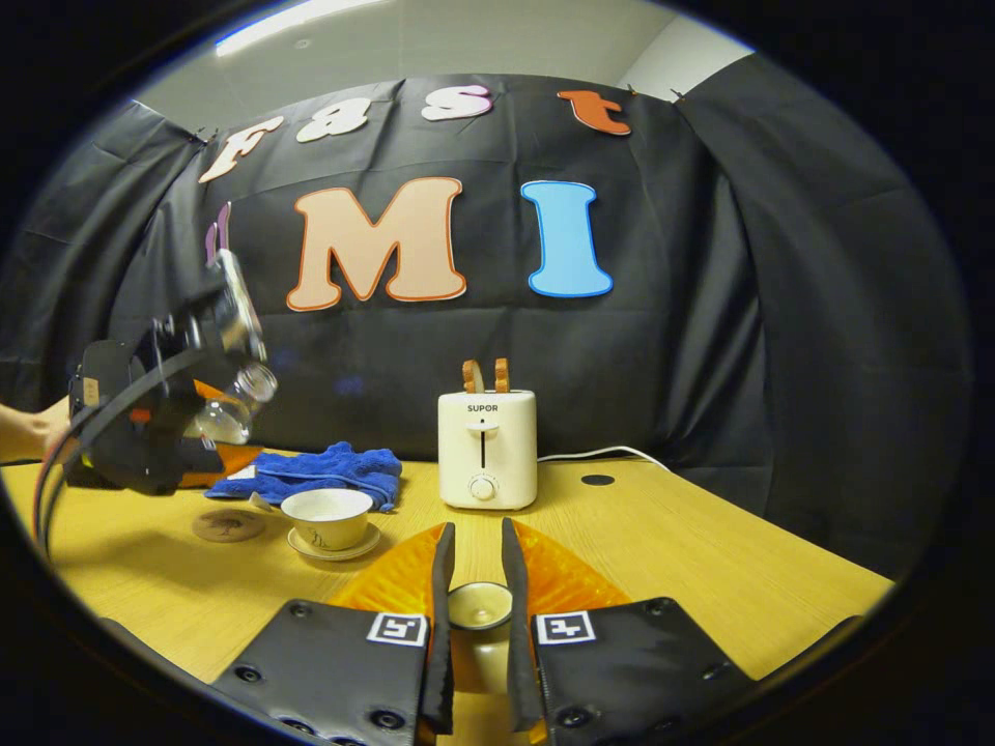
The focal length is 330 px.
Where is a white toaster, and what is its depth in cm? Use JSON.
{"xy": [487, 421], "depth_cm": 39.0}
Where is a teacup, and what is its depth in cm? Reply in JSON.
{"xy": [327, 511], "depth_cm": 28.1}
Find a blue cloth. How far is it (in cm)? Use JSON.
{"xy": [349, 469], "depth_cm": 41.1}
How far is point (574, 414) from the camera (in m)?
0.616
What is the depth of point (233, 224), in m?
0.588
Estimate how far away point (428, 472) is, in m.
0.596
